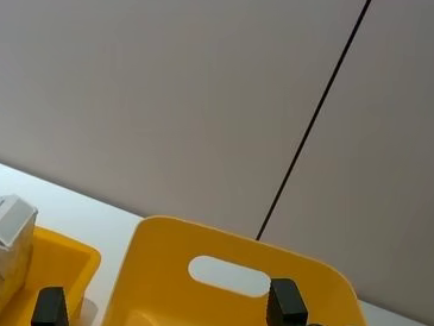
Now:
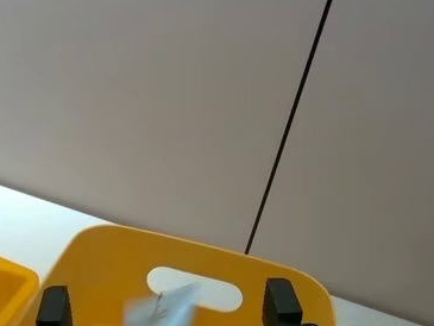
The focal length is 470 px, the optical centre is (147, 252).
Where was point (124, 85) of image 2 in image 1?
[162, 91]
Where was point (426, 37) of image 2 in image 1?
[425, 75]
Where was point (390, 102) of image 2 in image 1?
[391, 126]
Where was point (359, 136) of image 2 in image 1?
[363, 151]
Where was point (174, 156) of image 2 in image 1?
[199, 157]
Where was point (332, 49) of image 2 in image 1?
[349, 77]
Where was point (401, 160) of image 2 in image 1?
[395, 174]
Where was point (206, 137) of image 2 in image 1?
[231, 143]
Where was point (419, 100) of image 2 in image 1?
[414, 126]
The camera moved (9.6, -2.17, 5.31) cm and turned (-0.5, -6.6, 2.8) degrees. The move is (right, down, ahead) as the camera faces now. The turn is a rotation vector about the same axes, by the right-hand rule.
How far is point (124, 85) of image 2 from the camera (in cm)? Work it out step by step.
In image 1: (162, 91)
Lens distortion: small
Corrected for the turn = (162, 91) rotated by (0.5, 6.6, -2.8) degrees = (209, 83)
Shift in x = 209 - 124 = 85 px
Pixels from centre = 209 - 147 = 62 px
Depth = (focal length × move right - pixels from centre × move ahead) / shift = (470 × 9.6 - 62 × 5.31) / 85 = (4512 - 329.22) / 85 = 4182.78 / 85 = 49.2 cm
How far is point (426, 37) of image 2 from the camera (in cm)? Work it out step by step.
In image 1: (425, 75)
Lens distortion: small
Corrected for the turn = (425, 75) rotated by (0.5, 6.6, -2.8) degrees = (495, 40)
Shift in x = 495 - 426 = 69 px
Pixels from centre = 495 - 147 = 348 px
Depth = (focal length × move right - pixels from centre × move ahead) / shift = (470 × 9.6 - 348 × 5.31) / 69 = (4512 - 1847.88) / 69 = 2664.12 / 69 = 38.6 cm
